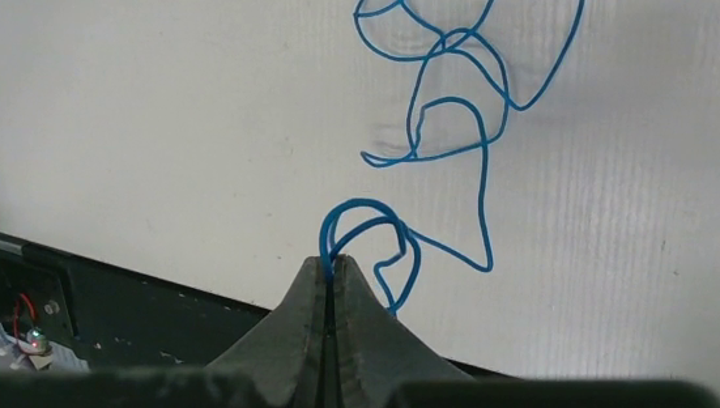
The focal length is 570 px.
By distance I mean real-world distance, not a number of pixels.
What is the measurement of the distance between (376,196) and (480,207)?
0.058 meters

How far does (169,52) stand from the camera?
346mm

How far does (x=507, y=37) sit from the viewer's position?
0.829 feet

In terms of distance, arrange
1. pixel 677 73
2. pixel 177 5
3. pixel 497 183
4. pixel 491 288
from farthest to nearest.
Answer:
pixel 177 5, pixel 491 288, pixel 497 183, pixel 677 73

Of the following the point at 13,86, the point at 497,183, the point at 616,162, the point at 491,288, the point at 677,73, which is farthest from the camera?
the point at 13,86

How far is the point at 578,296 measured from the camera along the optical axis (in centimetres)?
28.0

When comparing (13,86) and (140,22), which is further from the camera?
(13,86)

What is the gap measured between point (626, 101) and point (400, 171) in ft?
0.369

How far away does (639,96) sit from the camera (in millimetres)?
237

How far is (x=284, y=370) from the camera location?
74 millimetres

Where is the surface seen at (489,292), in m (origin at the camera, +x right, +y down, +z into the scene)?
(0.067, 0.046, 0.301)

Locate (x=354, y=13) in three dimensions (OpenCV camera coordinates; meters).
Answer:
(-0.004, -0.097, 0.281)

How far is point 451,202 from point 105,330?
0.349 m

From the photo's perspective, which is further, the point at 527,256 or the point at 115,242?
the point at 115,242

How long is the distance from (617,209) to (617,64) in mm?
65

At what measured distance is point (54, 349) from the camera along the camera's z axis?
0.537 metres

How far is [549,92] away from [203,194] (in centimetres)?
23.0

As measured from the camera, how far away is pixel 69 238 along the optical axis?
1.524ft

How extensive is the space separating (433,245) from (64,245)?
0.339 meters

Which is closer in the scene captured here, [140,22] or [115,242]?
[140,22]

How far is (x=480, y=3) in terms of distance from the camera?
9.94 inches

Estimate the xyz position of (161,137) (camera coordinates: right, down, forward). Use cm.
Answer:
(-13.6, -4.5, 37.3)

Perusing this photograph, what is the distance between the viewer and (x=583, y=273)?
274 mm
